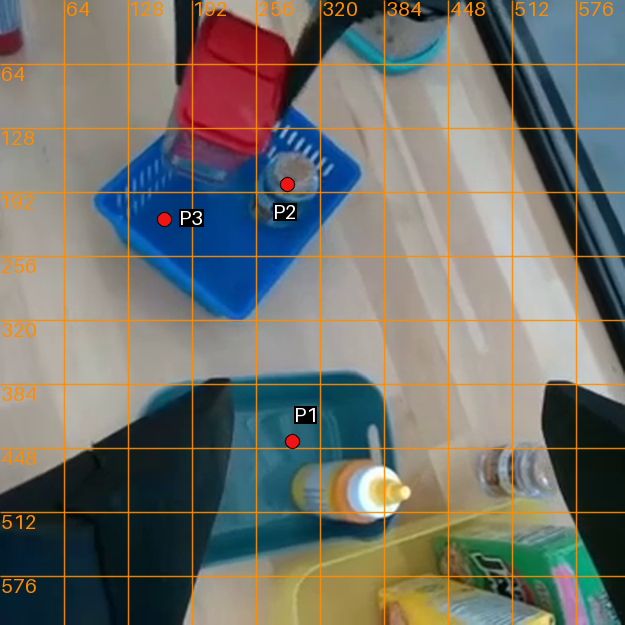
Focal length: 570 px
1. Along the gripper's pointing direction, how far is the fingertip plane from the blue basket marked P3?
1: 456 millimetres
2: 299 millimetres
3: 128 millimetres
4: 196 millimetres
2: 299 millimetres
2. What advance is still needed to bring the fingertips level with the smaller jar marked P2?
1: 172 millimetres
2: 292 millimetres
2: 292 millimetres
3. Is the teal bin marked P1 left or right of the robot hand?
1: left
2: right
1: left
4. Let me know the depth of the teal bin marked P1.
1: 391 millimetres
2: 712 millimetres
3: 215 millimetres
1: 391 millimetres
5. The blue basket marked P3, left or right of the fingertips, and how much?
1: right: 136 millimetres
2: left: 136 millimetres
2: left: 136 millimetres
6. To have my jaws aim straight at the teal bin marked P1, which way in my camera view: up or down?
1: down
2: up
1: down
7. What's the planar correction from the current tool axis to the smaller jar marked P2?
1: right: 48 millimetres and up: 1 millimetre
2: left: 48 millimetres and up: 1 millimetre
2: left: 48 millimetres and up: 1 millimetre
